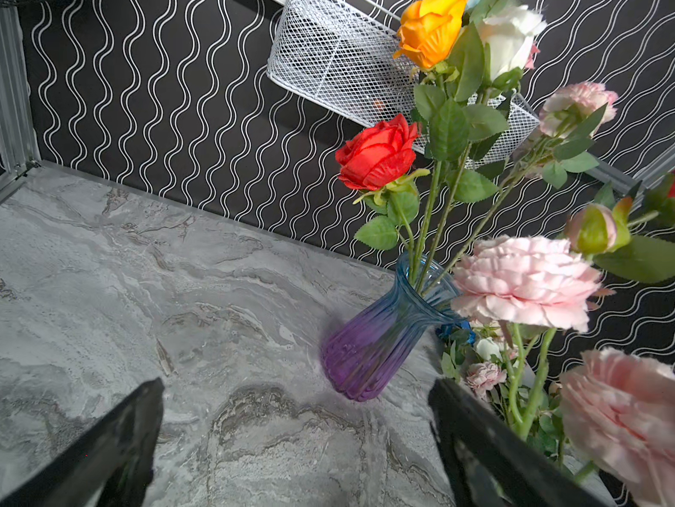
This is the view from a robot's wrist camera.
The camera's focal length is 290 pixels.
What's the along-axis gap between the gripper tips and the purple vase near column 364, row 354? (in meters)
0.231 meters.

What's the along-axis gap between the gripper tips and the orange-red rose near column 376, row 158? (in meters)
0.198 meters.

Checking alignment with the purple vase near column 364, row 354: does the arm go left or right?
Right.

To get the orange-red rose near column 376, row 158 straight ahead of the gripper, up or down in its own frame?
Up.

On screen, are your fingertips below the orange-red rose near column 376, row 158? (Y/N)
Y.

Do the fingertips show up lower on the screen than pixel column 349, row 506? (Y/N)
N.

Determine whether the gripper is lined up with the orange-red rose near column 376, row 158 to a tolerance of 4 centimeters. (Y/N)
N.

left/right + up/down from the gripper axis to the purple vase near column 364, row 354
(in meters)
Right 0.091 meters / down 0.230 meters.

